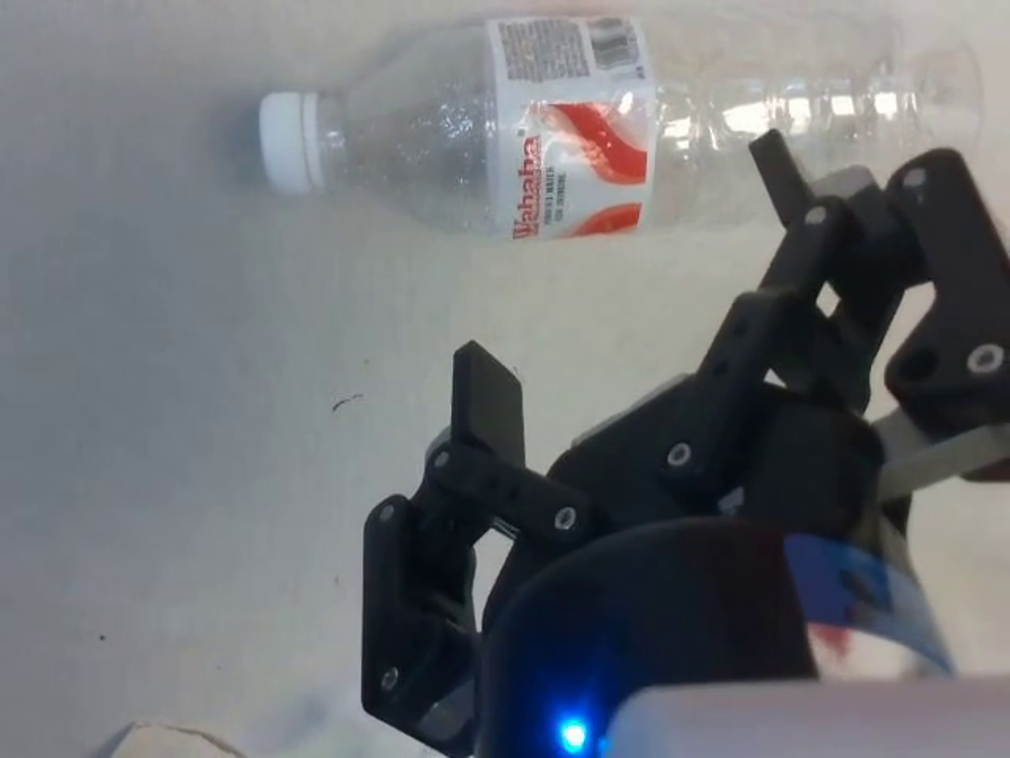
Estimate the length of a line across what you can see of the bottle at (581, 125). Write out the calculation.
True size ≈ 22.3 cm
Opposite edges: (262, 139), (980, 108)
Size in the image = √((980 − 262)² + (139 − 108)²) = 719 px
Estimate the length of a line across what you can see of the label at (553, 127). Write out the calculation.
True size ≈ 4.8 cm
Opposite edges: (497, 128), (656, 127)
Size in the image = √((656 − 497)² + (128 − 127)²) = 159 px
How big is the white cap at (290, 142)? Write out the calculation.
True size ≈ 3.1 cm
Opposite edges: (287, 92), (294, 194)
Size in the image = √((294 − 287)² + (194 − 92)²) = 102 px
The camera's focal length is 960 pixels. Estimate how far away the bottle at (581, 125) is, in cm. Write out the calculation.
Distance from the camera = focal length × true size ÷ size in the image = 960 × 22.3 ÷ 719 = 29.8 cm
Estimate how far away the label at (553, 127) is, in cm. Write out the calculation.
Distance from the camera = focal length × true size ÷ size in the image = 960 × 4.8 ÷ 159 = 29.0 cm
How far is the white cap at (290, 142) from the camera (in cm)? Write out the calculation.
Distance from the camera = focal length × true size ÷ size in the image = 960 × 3.1 ÷ 102 = 29.2 cm
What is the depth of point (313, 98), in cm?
30.5
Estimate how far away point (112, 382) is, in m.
0.41
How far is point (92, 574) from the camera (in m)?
0.49
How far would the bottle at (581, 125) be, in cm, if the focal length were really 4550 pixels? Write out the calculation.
Distance from the camera = focal length × true size ÷ size in the image = 4550 × 22.3 ÷ 719 = 141.1 cm
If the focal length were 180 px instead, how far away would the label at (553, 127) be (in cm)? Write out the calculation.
Distance from the camera = focal length × true size ÷ size in the image = 180 × 4.8 ÷ 159 = 5.4 cm
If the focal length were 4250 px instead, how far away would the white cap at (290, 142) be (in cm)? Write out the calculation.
Distance from the camera = focal length × true size ÷ size in the image = 4250 × 3.1 ÷ 102 = 129.2 cm
